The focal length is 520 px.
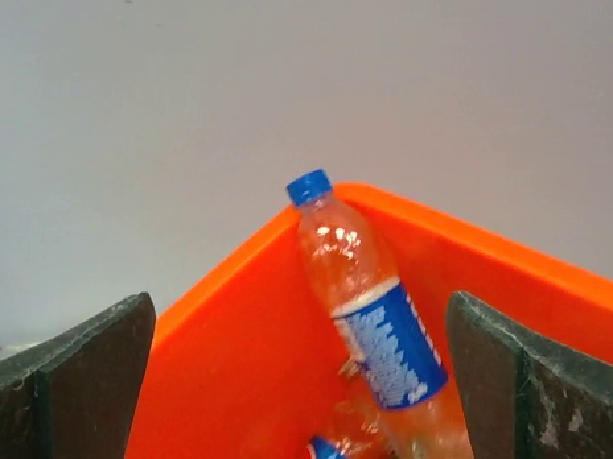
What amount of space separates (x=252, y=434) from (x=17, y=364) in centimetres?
34.3

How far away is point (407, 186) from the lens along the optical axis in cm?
57.4

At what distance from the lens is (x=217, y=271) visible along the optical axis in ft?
1.159

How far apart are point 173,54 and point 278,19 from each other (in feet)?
0.362

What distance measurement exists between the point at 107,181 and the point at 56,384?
57.0 cm

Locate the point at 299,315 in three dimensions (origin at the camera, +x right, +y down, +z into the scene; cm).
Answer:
(-0.5, 6.7, 39.9)

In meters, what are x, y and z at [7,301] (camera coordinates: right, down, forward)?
(-0.486, 0.117, 0.844)

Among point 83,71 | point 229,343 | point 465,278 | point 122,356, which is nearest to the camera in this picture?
point 122,356

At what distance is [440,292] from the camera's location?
14.40 inches

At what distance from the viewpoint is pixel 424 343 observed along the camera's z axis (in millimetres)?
346

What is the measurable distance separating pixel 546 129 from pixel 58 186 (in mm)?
559

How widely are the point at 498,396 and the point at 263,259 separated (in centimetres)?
26.6

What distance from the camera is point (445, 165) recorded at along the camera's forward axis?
1.795 ft

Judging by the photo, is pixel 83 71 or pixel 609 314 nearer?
pixel 609 314

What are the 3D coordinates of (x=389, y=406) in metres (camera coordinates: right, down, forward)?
(0.057, 0.122, 0.352)

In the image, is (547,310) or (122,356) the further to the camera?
(547,310)

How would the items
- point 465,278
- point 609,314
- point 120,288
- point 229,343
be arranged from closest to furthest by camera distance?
point 609,314 < point 465,278 < point 229,343 < point 120,288

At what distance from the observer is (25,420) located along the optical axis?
8.6 centimetres

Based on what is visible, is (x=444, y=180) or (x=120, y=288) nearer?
(x=444, y=180)

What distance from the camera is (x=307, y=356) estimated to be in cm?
42.1

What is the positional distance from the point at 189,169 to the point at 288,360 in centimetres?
28.2

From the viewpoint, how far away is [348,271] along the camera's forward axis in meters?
0.345

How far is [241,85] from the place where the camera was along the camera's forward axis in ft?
1.673
